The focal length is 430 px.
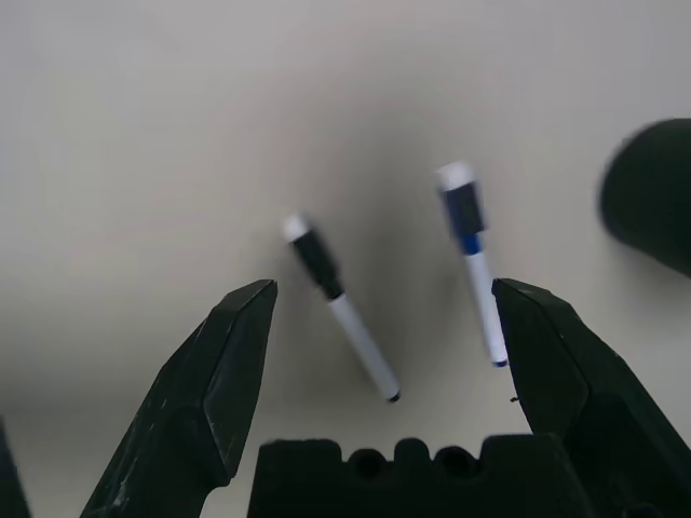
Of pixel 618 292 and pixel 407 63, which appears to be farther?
pixel 618 292

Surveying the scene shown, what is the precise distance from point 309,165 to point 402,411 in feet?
0.471

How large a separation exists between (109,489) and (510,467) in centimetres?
5.8

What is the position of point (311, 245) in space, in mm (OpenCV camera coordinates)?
(-12, -5, 178)

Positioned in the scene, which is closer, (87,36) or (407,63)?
(87,36)

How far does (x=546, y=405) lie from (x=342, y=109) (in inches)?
4.90

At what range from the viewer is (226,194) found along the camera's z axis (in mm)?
169

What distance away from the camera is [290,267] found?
7.35 inches

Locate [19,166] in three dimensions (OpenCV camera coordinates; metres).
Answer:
(-0.115, -0.032, 0.150)

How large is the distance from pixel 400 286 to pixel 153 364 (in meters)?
0.118

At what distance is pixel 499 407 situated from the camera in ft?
0.808

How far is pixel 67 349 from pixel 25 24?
12.4 cm

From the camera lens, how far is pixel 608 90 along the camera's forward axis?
0.185 meters

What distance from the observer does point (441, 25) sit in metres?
0.161

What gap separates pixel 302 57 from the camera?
0.156m

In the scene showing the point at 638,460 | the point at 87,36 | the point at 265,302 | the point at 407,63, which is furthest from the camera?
the point at 407,63

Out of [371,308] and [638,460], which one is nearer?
[638,460]

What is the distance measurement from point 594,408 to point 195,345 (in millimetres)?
78

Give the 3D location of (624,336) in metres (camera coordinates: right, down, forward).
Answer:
(0.164, 0.047, 0.245)

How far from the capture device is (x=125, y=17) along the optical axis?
14.0 centimetres

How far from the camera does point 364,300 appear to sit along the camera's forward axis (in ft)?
0.658

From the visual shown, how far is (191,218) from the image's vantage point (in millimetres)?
170

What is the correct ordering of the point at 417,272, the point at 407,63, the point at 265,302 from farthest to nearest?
the point at 417,272 → the point at 407,63 → the point at 265,302
